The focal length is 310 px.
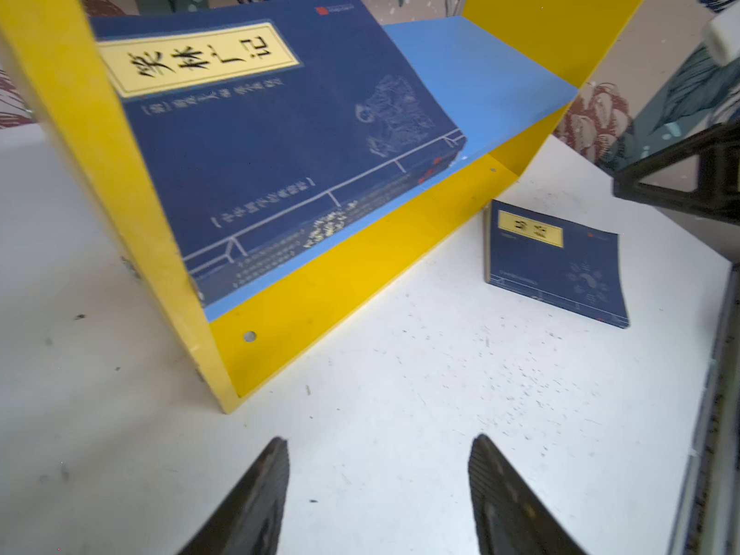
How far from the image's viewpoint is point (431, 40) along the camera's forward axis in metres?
0.368

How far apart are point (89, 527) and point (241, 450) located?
0.290 feet

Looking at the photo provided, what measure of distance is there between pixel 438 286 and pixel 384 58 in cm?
22.1

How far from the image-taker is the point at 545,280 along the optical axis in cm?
38.7

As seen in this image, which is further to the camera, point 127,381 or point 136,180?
point 127,381

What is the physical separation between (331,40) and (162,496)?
0.980 ft

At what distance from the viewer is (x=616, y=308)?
0.389m

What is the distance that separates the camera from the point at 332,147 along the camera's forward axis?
6.44 inches

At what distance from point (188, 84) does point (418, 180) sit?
5.17 inches

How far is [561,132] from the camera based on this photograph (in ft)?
2.223

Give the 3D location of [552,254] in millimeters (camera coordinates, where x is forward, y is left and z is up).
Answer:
(412, -246, 30)

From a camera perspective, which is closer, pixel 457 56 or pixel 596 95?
pixel 457 56

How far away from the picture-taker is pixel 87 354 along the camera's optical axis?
0.817 feet

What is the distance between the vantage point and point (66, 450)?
0.711ft

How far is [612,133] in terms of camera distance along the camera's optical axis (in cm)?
61.1

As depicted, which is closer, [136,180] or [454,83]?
[136,180]

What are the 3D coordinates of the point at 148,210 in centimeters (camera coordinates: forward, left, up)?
(8.8, 6.1, 1.7)

